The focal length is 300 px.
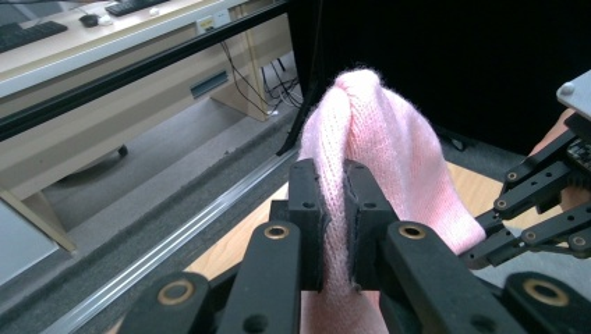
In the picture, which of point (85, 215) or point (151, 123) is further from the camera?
point (85, 215)

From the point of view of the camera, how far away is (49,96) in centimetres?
100.1

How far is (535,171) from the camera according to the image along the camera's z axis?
0.204m

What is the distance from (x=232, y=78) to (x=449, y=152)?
115.7 centimetres

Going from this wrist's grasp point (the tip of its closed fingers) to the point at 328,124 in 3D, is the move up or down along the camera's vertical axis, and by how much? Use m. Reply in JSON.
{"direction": "up", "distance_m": 0.022}

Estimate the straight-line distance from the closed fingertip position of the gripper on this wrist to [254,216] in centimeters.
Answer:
47.6

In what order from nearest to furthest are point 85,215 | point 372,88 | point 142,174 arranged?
point 372,88 → point 85,215 → point 142,174

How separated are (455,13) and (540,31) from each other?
271 millimetres

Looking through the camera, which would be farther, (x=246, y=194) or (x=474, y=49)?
(x=246, y=194)

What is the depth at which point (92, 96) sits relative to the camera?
81.6 cm

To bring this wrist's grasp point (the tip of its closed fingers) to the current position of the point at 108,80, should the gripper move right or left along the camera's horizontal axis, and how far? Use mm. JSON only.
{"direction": "left", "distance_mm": 527}

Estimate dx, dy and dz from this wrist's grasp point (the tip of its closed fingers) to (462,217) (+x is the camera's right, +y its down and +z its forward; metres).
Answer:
(0.097, 0.025, 0.080)

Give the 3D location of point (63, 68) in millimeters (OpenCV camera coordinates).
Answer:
(-767, -325, 989)

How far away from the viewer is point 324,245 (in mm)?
86

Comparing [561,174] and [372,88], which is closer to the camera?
[372,88]

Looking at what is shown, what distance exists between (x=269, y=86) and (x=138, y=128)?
1.008 meters

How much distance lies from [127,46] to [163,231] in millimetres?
759

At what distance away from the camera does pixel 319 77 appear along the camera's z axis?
149.9 cm

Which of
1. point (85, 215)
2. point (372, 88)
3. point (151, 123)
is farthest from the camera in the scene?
point (85, 215)

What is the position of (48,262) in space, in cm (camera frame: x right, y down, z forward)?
(-101.3, 38.9, 122.5)

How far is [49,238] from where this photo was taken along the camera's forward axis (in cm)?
119.6

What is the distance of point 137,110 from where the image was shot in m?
1.271

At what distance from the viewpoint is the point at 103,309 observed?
3.614ft

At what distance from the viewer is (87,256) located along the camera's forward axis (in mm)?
1266

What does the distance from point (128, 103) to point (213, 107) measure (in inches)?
31.53

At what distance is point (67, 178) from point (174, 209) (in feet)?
2.422

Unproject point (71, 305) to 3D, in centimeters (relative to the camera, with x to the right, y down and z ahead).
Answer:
(-84.0, 51.9, 112.3)
